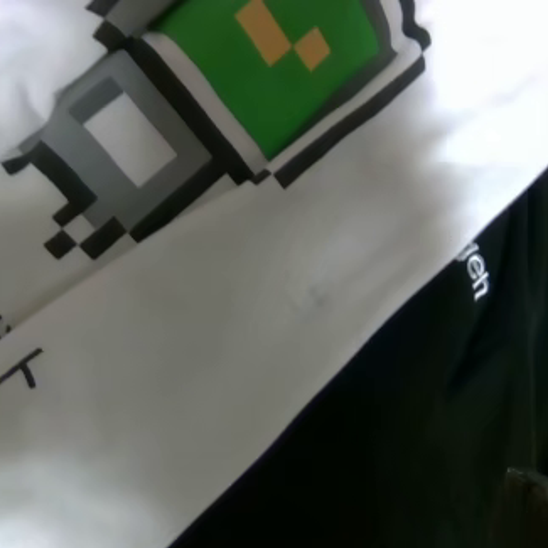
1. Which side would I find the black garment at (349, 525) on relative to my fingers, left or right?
right
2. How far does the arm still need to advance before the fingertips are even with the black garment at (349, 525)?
About 5.0 cm, forward only.
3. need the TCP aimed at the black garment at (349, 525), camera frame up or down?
Should be down.
